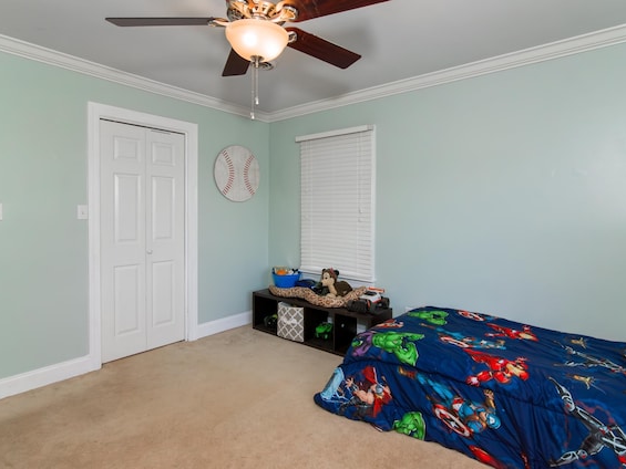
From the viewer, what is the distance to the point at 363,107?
3584 mm

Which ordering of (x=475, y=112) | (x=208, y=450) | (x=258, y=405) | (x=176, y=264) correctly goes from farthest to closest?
(x=176, y=264) > (x=475, y=112) > (x=258, y=405) > (x=208, y=450)

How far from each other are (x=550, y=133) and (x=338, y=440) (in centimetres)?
252

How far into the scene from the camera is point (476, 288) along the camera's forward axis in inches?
118

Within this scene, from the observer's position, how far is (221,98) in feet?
12.4

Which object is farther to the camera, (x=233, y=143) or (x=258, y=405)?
(x=233, y=143)

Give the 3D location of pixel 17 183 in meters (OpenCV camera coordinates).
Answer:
(-2.10, -0.37, 2.62)

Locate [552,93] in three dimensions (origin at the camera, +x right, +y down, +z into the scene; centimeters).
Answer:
(170, -101, 263)

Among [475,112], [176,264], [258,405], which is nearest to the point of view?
[258,405]

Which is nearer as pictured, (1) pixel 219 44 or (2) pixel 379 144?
(1) pixel 219 44

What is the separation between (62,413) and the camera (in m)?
2.37

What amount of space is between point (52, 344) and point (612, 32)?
448cm

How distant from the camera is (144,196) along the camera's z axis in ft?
11.0

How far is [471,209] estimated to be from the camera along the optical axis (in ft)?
9.87

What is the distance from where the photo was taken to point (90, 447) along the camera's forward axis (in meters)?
2.03

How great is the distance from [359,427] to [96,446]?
1487mm

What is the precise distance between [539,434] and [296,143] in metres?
3.36

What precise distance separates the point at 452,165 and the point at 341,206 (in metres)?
1.15

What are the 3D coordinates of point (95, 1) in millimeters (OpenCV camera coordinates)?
(-1216, -1306, 2064)

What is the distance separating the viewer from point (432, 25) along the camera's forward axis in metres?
2.33

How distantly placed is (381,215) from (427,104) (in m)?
1.05

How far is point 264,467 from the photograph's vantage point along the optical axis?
188cm

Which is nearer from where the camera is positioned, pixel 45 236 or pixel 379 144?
pixel 45 236
